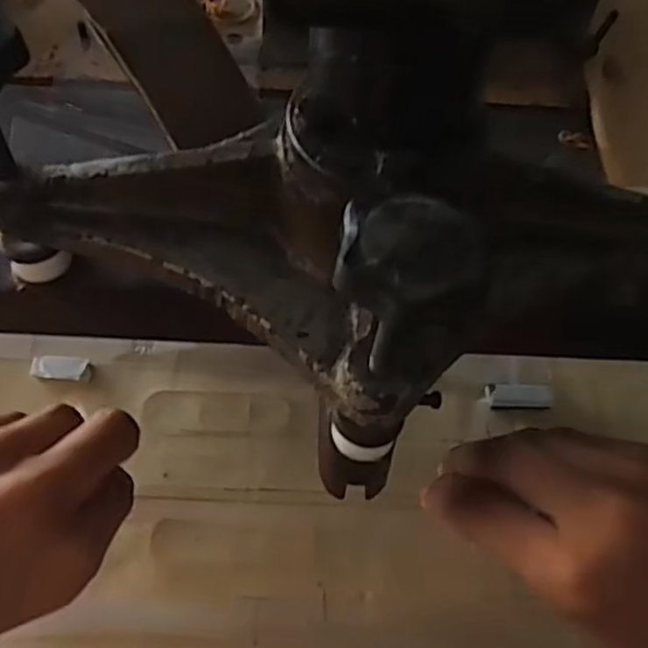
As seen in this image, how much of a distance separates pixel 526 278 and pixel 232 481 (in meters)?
0.16

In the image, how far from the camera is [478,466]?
9.92 inches

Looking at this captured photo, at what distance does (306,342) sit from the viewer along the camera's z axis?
0.688ft

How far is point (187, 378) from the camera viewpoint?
0.33 metres

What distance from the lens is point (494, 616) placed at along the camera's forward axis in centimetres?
27.8

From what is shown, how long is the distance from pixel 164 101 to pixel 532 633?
0.856 feet

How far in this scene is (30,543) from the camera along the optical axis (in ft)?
0.62

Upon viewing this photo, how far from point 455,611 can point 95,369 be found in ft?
0.63

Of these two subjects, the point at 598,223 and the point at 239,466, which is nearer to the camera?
the point at 598,223

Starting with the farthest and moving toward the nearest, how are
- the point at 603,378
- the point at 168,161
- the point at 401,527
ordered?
the point at 603,378 → the point at 401,527 → the point at 168,161

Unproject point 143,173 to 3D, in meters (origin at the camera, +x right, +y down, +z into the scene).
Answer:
(-0.057, -0.047, 0.218)

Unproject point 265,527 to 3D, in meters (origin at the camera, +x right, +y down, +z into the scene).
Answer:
(-0.025, 0.087, 0.294)

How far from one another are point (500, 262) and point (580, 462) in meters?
0.07

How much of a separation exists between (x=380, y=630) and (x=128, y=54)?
0.25m

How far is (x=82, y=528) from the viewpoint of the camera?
0.21 metres

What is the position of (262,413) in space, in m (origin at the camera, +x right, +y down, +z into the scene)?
(-0.029, 0.042, 0.320)

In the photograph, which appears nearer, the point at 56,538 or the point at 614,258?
the point at 56,538

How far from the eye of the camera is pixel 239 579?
11.09 inches

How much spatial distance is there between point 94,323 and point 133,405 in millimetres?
62

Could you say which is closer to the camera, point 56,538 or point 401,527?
point 56,538

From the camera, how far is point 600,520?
21.1 centimetres

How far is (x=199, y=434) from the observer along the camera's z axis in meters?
0.31

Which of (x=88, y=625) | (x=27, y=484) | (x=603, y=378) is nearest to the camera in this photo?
(x=27, y=484)
